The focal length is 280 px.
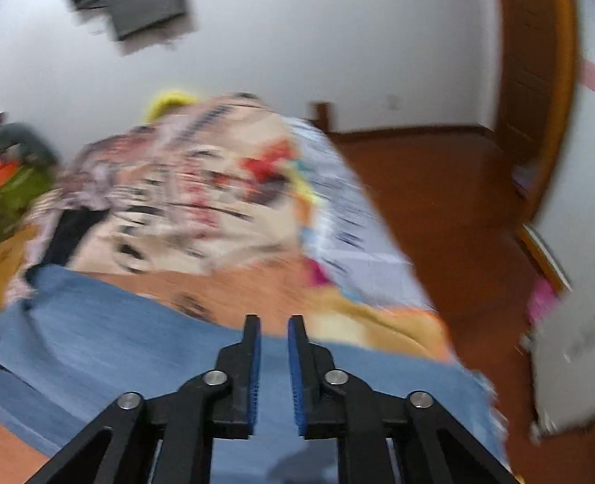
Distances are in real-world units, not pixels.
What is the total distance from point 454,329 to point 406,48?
150.5cm

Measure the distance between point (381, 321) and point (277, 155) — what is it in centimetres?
33.6

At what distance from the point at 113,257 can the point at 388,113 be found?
1710 mm

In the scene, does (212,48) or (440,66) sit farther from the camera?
(440,66)

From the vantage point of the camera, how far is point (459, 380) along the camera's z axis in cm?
20.7

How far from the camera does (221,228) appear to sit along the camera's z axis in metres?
0.385

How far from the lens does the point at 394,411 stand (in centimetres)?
6.4

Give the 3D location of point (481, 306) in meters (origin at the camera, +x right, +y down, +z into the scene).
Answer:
(0.671, 0.215, 0.819)

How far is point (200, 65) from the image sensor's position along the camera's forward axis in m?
1.160

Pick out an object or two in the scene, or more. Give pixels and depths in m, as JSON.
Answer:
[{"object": "jeans", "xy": [135, 341], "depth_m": 0.235}, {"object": "bed", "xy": [368, 238], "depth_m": 0.400}]

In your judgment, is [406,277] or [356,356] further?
[406,277]

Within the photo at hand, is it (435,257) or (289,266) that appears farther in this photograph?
(435,257)

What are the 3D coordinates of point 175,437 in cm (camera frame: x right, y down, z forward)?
(-2.7, 4.5, 4.8)

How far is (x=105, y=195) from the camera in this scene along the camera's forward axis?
1.951 ft

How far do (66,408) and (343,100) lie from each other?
1.716 m

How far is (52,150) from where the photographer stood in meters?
1.161

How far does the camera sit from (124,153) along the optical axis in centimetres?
63.9

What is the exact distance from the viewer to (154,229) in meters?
0.366
